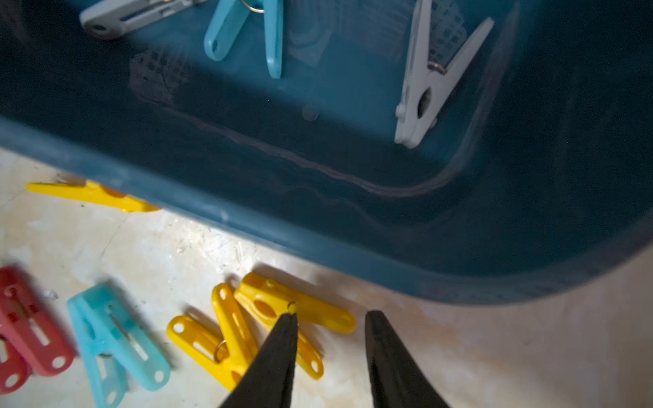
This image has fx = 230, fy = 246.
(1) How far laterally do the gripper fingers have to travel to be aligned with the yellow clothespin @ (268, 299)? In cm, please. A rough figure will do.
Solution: 3 centimeters to the left, more or less.
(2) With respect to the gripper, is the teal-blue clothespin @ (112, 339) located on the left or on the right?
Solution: Left, judging by the image.
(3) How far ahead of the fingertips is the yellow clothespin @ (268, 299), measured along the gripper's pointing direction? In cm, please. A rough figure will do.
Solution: Roughly 1 centimeter ahead of the tips.
